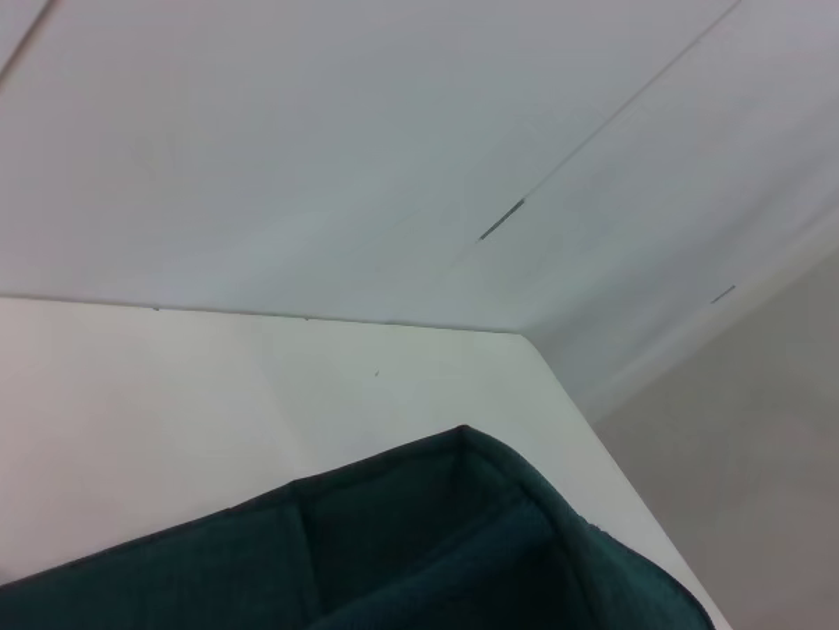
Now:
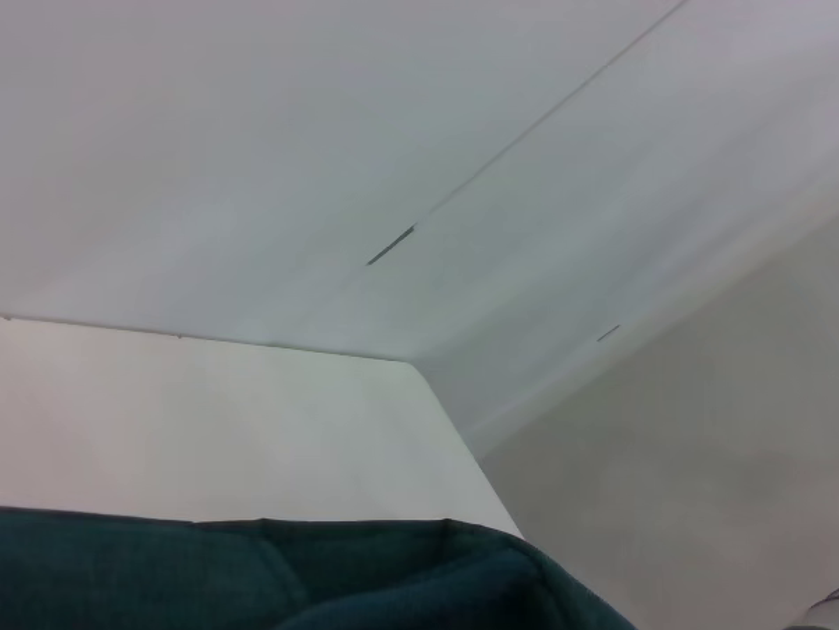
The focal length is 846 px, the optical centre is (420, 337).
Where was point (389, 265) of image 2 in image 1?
[500, 239]
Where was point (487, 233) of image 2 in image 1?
[596, 201]
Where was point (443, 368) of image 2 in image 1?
[555, 338]
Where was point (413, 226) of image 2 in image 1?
[522, 199]
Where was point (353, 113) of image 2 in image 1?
[463, 94]
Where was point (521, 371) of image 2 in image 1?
[634, 337]
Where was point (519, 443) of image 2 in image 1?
[633, 411]
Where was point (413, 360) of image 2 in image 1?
[524, 331]
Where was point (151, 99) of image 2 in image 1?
[277, 98]
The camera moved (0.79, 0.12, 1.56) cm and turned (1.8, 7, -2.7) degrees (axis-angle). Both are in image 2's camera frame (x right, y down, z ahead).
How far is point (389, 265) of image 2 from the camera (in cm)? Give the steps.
In image 1: (500, 239)
Lens distortion: small
With the camera's turn undone = (500, 239) rotated by (-1.8, -7, 2.7) degrees = (400, 268)
Parallax in x = 400 - 389 = 11 px
Pixels from centre = 400 - 420 = -20 px
Depth = (focal length × move right - pixels from centre × move ahead) / parallax = (846 × 0.79 - (-20) × 1.56) / 11 = (668.34 - (-31.2)) / 11 = 699.54 / 11 = 63.6 cm
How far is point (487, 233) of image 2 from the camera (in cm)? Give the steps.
In image 1: (596, 201)
Lens distortion: small
With the camera's turn undone = (596, 201) rotated by (-1.8, -7, 2.7) degrees = (495, 236)
Parallax in x = 495 - 487 = 8 px, too small to triangulate
Estimated depth ≈ 68.9 cm
